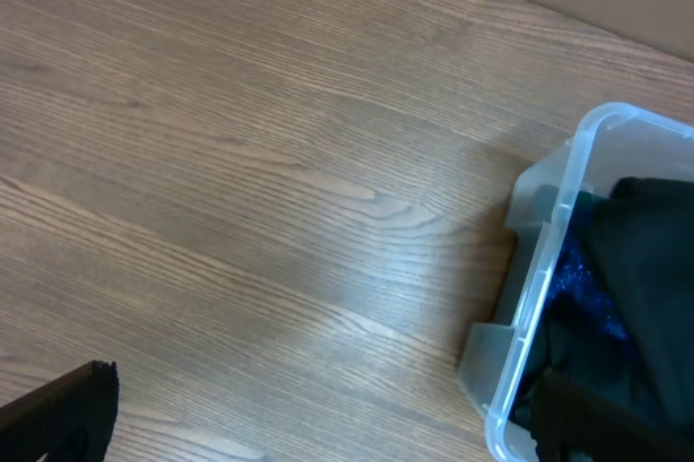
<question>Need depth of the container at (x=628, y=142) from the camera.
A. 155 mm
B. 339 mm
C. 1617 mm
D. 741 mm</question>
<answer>B</answer>
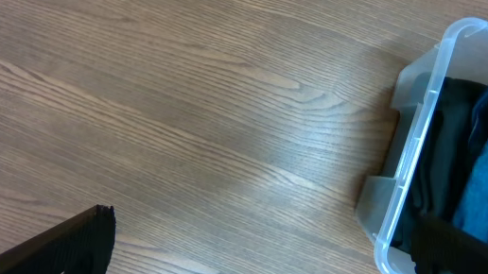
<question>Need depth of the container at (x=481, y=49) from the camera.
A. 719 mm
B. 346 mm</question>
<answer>B</answer>
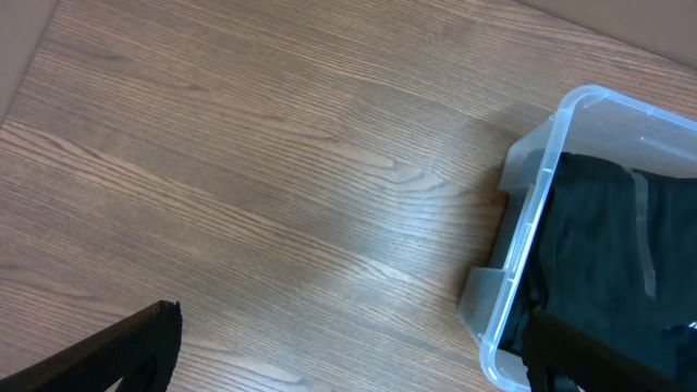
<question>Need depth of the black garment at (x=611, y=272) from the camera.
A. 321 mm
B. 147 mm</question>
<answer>A</answer>
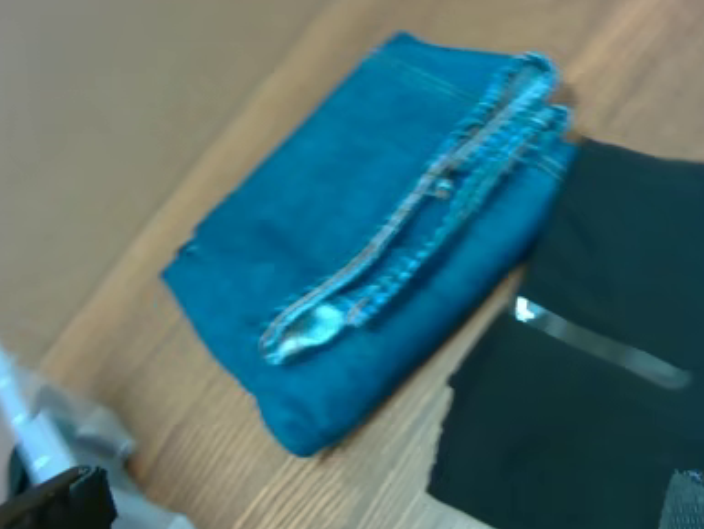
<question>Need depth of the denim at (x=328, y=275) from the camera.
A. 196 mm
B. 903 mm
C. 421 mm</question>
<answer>C</answer>
